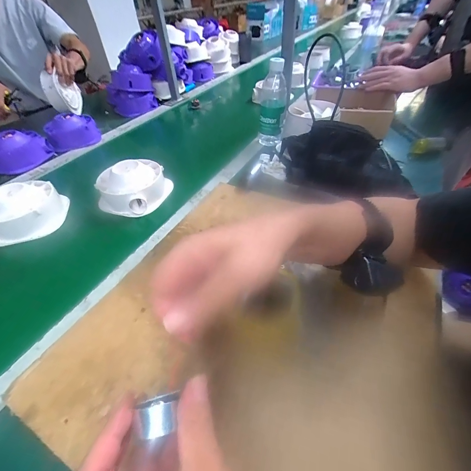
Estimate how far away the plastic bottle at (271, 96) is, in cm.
61.6
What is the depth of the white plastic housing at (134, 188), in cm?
51.2
